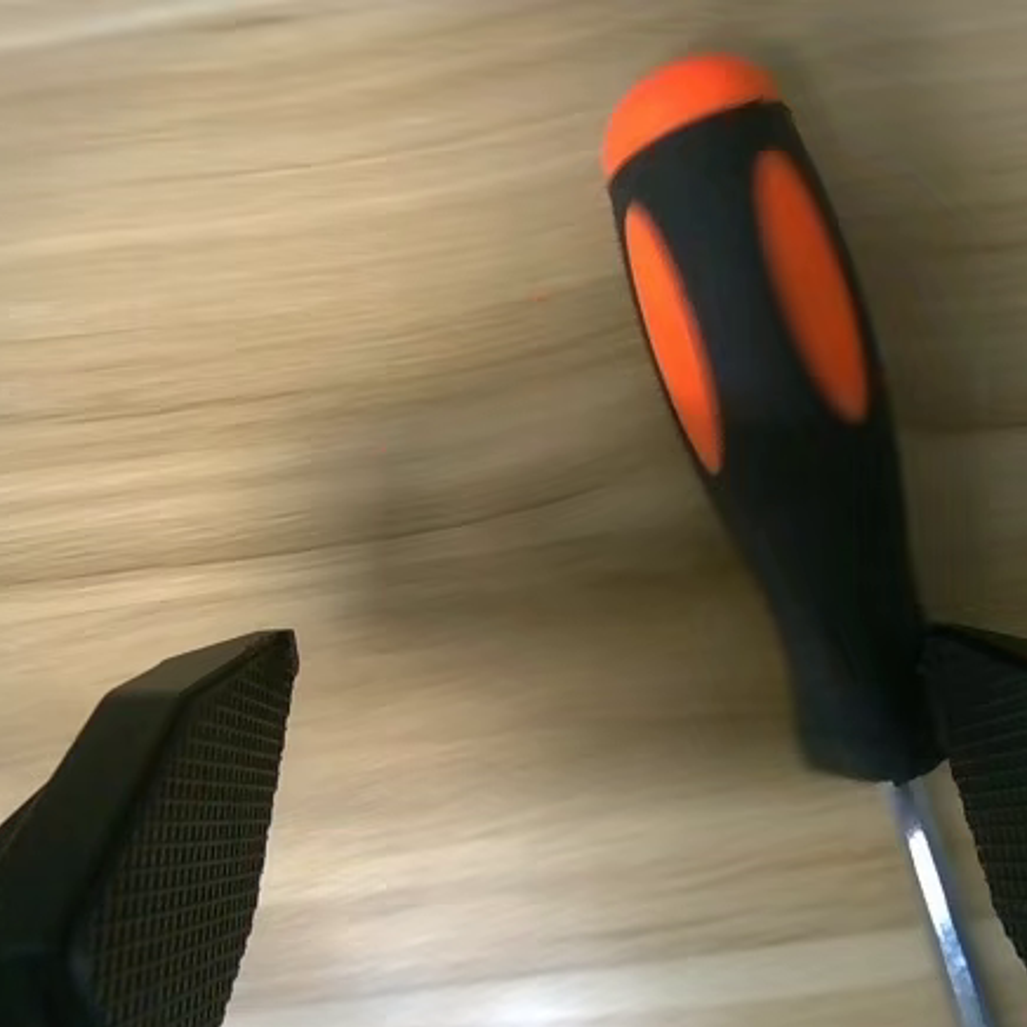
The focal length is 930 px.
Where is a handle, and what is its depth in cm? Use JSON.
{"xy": [743, 288], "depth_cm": 9.7}
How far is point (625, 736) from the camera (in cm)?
11.8
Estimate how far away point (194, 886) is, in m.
0.073
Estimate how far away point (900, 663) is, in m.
0.102
